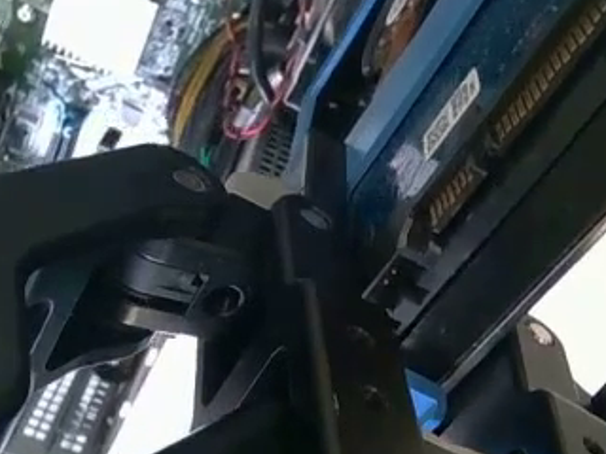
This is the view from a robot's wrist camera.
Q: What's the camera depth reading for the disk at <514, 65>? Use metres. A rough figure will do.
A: ~0.10m
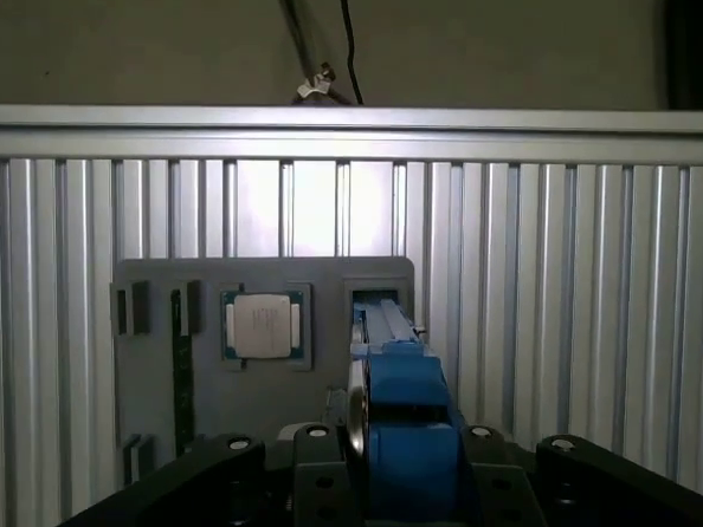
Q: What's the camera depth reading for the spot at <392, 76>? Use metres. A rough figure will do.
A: ~0.96m
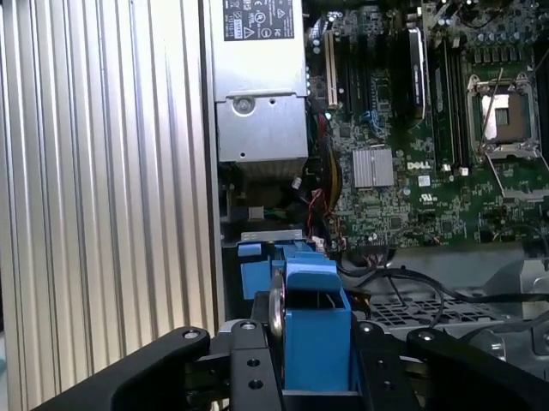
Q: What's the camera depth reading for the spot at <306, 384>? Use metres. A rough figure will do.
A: ~0.12m
